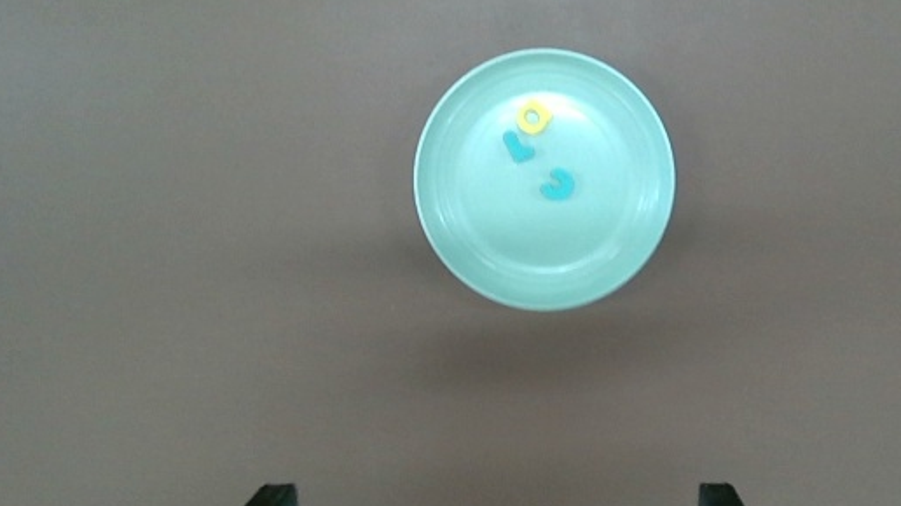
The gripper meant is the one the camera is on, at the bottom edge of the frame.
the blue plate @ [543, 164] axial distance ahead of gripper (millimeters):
371
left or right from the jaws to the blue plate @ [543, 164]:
right
